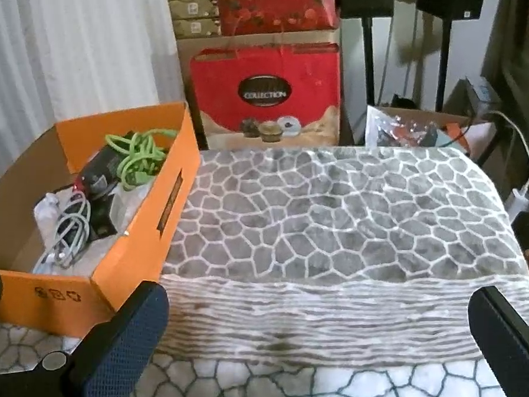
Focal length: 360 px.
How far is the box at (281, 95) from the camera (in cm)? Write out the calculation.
True span ≈ 32.9 cm
Opposite edges: (195, 98), (340, 94)
Apparent span = √((340 - 195)² + (98 - 94)²) = 145 px
Distance from the camera = focal length × true span / apparent span = 360 × 32.9 / 145 = 81.7 cm
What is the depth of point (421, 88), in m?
1.225
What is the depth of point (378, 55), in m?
1.164
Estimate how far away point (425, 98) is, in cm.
124.6
